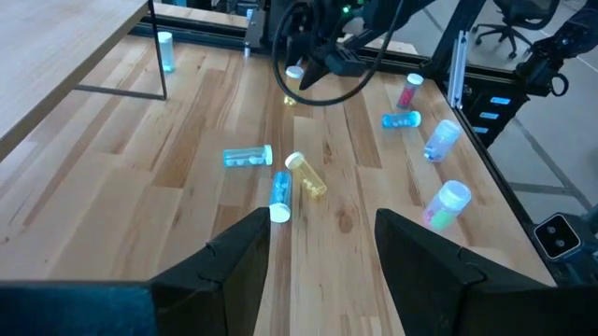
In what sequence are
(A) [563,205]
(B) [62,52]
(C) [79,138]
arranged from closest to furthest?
(B) [62,52] < (C) [79,138] < (A) [563,205]

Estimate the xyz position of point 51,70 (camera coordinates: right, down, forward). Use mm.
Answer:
(-204, -82, 245)

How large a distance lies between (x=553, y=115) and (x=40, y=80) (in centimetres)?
333.3

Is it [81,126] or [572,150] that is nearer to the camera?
[81,126]

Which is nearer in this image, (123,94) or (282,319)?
(282,319)

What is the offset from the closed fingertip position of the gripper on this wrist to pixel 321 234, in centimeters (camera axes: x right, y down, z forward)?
(1.4, 5.5, 24.1)

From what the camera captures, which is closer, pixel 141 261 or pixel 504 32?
pixel 141 261

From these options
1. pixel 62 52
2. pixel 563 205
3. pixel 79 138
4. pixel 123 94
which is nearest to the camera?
pixel 62 52

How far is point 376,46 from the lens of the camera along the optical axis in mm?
716

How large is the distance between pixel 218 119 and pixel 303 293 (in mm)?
288

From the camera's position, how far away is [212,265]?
64 mm

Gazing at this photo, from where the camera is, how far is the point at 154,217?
33.2 centimetres

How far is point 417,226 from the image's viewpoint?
9.0 cm

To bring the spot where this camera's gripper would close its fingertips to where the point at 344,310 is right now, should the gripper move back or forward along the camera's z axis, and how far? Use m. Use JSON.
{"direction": "forward", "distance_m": 0.187}

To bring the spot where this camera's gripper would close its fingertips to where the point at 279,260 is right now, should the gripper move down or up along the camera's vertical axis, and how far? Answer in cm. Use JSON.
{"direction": "down", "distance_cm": 7.7}

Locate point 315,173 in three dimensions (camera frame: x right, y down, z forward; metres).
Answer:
(0.019, 0.003, 0.394)

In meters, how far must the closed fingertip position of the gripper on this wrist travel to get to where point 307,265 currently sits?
0.228

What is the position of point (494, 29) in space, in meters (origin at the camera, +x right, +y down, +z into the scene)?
(2.249, -1.638, 3.472)

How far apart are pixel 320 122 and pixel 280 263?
0.257 m

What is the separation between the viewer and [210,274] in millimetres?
61

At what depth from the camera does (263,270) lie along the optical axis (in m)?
0.092

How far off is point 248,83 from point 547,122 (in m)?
2.846

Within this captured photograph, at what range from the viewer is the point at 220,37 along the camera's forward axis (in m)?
0.616

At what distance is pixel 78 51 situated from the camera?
0.269 meters

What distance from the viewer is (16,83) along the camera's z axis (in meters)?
0.227

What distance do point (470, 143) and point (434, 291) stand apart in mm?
536

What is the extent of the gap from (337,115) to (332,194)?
180 mm
